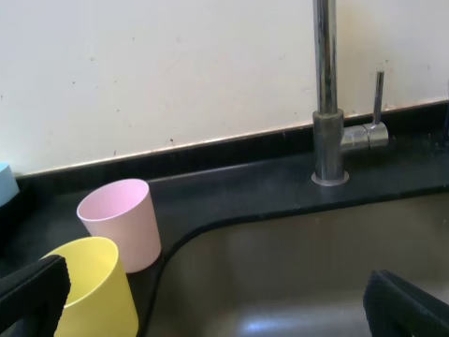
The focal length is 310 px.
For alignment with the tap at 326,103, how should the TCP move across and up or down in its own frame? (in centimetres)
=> right by 12.7 centimetres, then down by 2.6 centimetres
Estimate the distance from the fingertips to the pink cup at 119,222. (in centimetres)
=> 22.0 centimetres
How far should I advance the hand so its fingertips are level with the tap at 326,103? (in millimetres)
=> 297 millimetres
